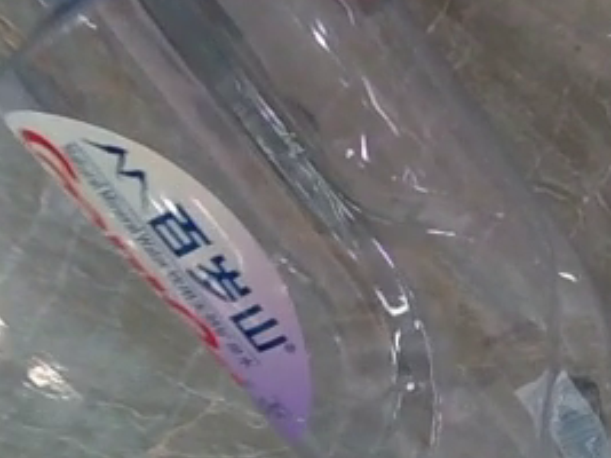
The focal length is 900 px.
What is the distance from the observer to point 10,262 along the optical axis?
165mm

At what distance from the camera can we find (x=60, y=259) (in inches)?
6.53

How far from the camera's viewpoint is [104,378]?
17.5 centimetres

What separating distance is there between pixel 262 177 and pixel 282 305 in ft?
0.06

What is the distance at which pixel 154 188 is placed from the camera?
0.363 feet

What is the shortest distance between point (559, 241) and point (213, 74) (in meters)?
0.09

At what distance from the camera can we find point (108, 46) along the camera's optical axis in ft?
0.34

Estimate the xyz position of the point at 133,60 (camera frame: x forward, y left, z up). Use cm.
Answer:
(10.4, 2.0, 2.0)

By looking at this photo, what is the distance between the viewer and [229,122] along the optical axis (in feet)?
0.36

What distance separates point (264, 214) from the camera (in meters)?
0.12

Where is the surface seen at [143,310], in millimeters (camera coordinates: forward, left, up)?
(171, 30, -15)

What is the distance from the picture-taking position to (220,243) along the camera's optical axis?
0.375ft

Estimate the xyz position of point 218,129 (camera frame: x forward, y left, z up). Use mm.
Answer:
(110, 11, 12)

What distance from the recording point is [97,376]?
6.86 inches

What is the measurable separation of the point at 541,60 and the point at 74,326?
10.0cm

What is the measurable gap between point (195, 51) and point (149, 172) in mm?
16
